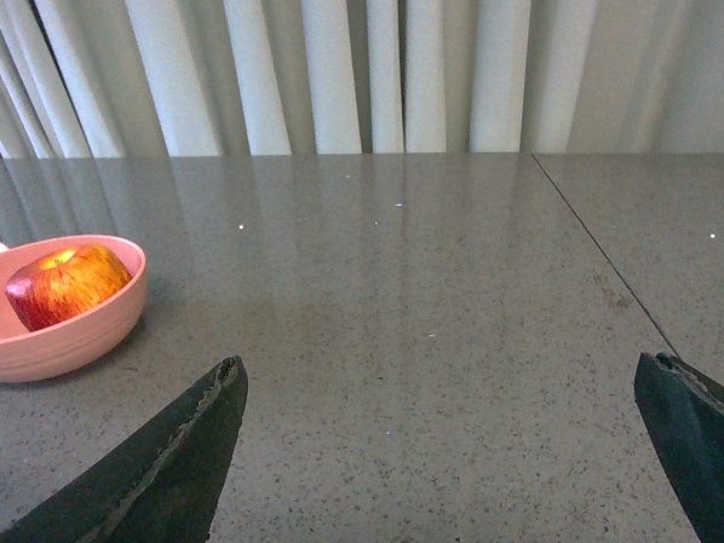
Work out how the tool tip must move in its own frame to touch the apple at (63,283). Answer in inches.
8.5 left; 3.8 down; 7.1 forward
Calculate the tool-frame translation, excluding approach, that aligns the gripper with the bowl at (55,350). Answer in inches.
8.2 left; 4.8 down
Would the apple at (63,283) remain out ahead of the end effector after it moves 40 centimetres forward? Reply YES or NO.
NO
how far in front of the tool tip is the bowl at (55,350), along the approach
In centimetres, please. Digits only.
14.3
